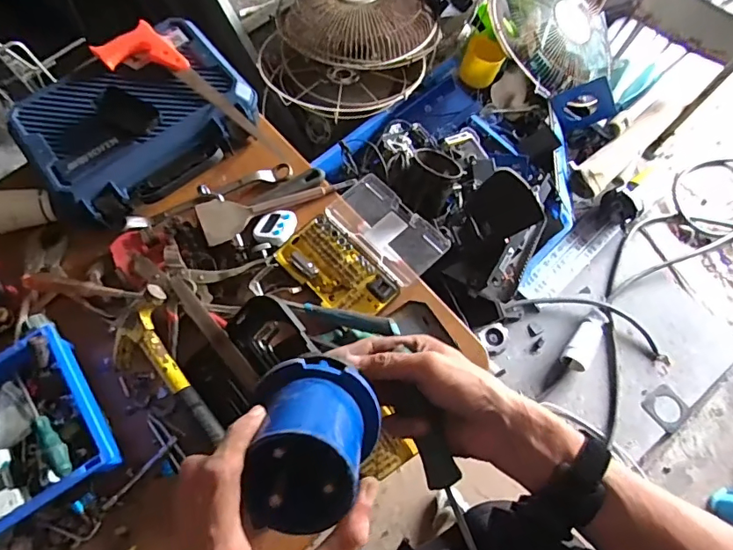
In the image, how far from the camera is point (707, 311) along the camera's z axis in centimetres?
158.3

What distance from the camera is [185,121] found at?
0.790 meters

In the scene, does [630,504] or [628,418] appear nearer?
[630,504]

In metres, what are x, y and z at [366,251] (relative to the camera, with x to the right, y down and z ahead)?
(0.001, -0.038, 0.804)

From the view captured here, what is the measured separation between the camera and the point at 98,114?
77.7 cm

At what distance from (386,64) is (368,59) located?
4.8 cm

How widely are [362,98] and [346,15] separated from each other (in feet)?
0.692

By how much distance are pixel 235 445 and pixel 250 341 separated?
45.5 centimetres

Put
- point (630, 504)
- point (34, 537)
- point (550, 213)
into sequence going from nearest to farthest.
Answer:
point (630, 504) → point (34, 537) → point (550, 213)

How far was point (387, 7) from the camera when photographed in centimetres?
132.8

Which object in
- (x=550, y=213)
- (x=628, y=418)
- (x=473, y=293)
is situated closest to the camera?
(x=473, y=293)

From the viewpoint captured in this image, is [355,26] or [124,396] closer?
[124,396]

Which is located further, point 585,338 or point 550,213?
point 585,338

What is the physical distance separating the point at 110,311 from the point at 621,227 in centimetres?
151.6

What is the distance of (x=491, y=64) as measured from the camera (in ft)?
4.544

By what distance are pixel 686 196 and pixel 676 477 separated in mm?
962

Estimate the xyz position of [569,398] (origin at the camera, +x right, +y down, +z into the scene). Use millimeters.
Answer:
(602, 365, 1484)

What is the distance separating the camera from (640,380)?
58.27 inches

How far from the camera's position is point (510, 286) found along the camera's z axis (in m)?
1.124

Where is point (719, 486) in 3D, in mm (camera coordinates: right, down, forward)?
(950, 568, 1347)

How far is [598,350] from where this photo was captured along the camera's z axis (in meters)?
1.486

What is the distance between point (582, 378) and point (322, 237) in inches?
40.27

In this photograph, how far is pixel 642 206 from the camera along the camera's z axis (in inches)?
63.38
